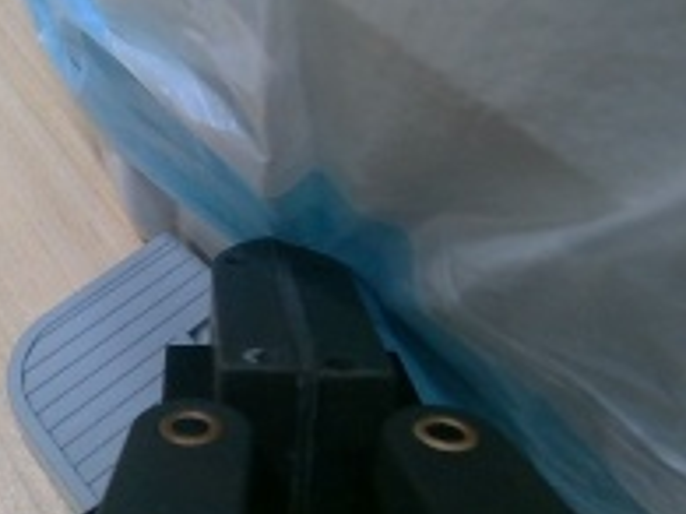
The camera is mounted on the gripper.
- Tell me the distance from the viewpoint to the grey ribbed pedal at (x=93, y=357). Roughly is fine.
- 11 centimetres
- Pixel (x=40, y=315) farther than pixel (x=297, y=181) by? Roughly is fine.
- 4 centimetres
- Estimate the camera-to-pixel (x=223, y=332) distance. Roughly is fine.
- 8 centimetres
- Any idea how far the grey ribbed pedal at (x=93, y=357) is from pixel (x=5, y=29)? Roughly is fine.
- 8 centimetres
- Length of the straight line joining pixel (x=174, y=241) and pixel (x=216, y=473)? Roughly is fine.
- 6 centimetres
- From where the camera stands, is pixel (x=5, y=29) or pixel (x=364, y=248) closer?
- pixel (x=364, y=248)
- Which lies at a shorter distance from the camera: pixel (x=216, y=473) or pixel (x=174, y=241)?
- pixel (x=216, y=473)
